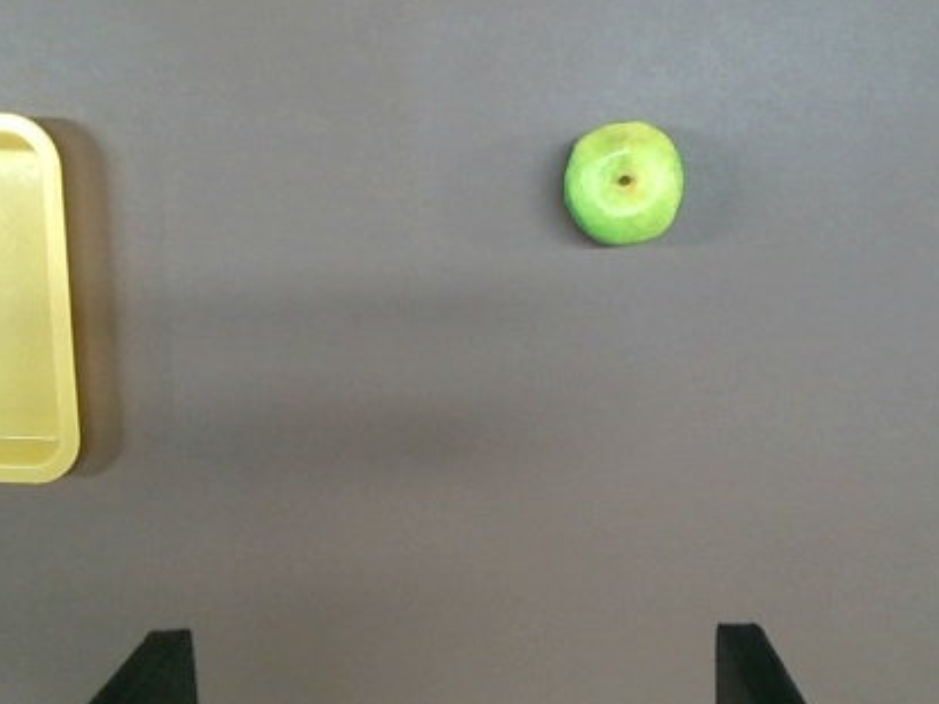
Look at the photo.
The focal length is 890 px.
How far forward, along the gripper's axis, is the apple from the tips of the jaws? No need to be exact. Tell me briefly.
About 39 cm.
Which way and how far, horizontally and vertically, to line the fingers up with the apple? No need to be exact. Answer in a sentence.
Move the gripper 8 cm to the right and 10 cm up.
